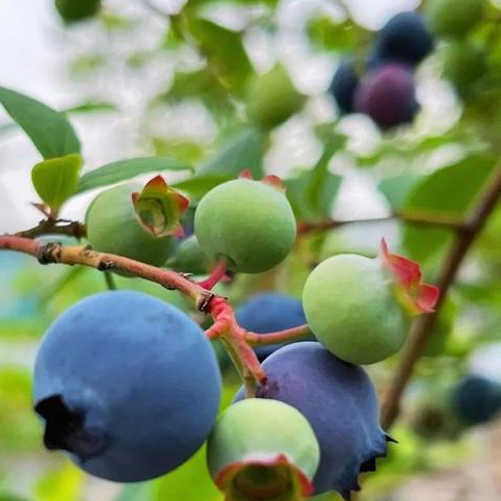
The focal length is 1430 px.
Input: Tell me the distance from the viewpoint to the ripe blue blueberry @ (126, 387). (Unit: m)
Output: 0.119 m
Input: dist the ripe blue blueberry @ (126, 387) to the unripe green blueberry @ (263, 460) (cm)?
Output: 1.3 cm
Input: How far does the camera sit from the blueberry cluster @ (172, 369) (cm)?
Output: 12.0 cm
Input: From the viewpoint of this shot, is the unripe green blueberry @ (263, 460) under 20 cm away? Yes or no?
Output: yes
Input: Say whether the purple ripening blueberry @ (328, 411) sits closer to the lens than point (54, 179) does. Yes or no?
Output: yes
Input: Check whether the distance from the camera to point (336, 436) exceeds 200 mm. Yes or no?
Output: no
